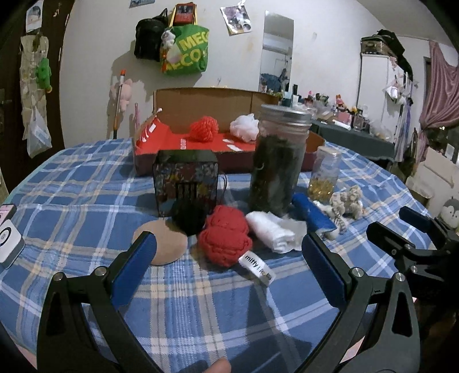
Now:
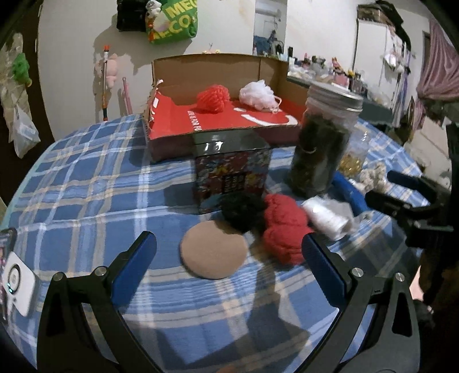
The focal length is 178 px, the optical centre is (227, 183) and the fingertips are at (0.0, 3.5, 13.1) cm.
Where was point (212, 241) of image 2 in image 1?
[158, 235]
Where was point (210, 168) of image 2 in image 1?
[164, 175]
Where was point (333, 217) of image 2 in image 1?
[275, 228]
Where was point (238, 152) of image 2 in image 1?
[187, 163]
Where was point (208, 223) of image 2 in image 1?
[160, 222]
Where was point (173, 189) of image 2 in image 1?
[146, 197]
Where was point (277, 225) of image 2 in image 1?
[211, 226]
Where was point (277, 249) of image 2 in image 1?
[206, 246]
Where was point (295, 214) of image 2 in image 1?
[231, 219]
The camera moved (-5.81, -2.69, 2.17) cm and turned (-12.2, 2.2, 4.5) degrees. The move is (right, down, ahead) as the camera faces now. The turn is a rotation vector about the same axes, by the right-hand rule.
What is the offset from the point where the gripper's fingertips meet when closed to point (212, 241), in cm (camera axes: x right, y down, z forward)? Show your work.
Match in image 1: (158, 235)
Lens distortion: too large to triangulate
Depth: about 14.0 cm
Right of the camera: about -1.3 cm
Down from the camera: about 4.8 cm
Offset = (right, down, depth) - fingertips = (-1.3, 4.8, 14.0) - (0.0, 3.5, 13.1) = (-1.3, 1.3, 0.9) cm
Would the fingertips close on that exact spot? maybe
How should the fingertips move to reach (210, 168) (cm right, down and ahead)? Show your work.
Match in image 1: (164, 175)
Lens distortion: small
Corrected for the turn = (164, 175) rotated by (12.2, -2.2, -4.5) degrees = (152, 141)
Parallax in x = 152 - 210 = -58 px
Pixels from centre = 152 - 227 = -75 px
Depth = (focal length * move right - pixels from centre * move ahead) / parallax = (178 * (-5.81) - (-75) * 2.17) / (-58) = (-1034.18 - (-162.75)) / (-58) = -871.43 / (-58) = 15.0 cm
Right of the camera = (x - centre x) * depth / focal length = (210 - 227) * 15.0 / 178 = -1.4 cm
Down from the camera = (y - centre y) * depth / focal length = (168 - 183) * 15.0 / 178 = -1.3 cm
Offset = (right, down, depth) - fingertips = (-1.4, -1.3, 15.0) - (0.0, 3.5, 13.1) = (-1.4, -4.8, 1.9) cm
Would the fingertips close on that exact spot? no
